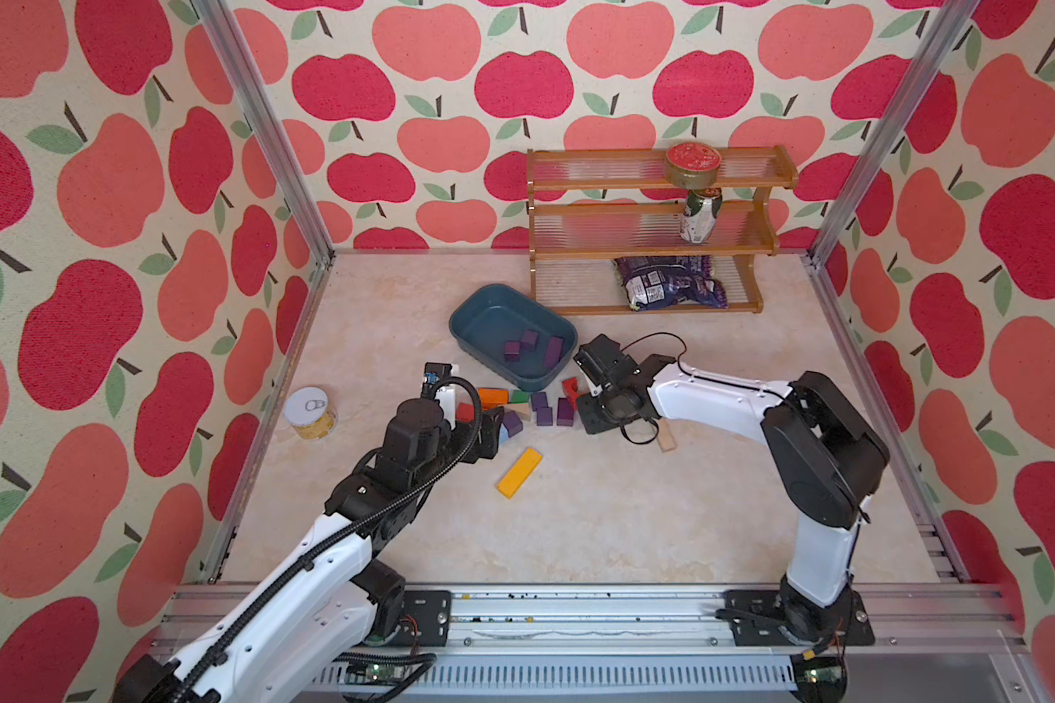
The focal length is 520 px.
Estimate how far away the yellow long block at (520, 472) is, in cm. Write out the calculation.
Edge pixels: (502, 494), (537, 451)
Actual size ≈ 9.1 cm
Apparent size = √((537 − 502)² + (494 − 451)²) = 55 px
Distance = focal length × actual size / apparent size = 520 × 9.1 / 55 = 86.0 cm
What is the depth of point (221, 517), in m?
0.899
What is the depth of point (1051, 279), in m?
0.692
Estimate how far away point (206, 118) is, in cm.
85.6
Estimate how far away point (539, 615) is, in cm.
77.3
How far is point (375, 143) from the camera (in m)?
1.050
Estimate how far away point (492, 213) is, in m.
1.190
